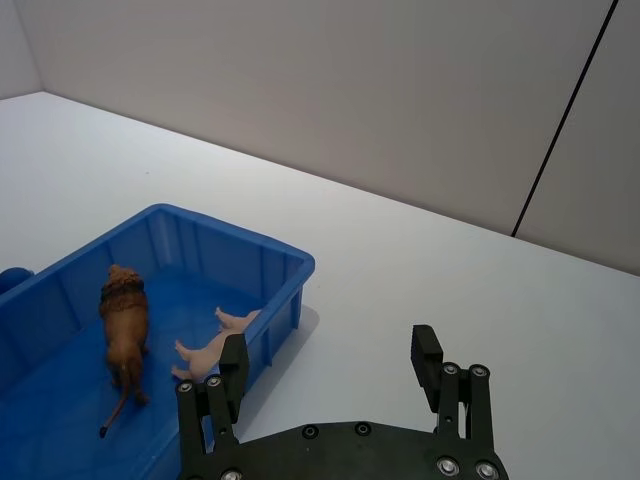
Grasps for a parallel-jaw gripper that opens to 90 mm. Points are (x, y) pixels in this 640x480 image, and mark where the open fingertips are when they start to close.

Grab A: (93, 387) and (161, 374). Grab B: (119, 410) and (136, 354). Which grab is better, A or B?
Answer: A

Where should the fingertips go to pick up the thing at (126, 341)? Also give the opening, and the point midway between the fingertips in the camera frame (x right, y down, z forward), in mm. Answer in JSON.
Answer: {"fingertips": [[89, 352], [163, 340]], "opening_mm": 52, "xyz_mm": [-144, 80, 296]}

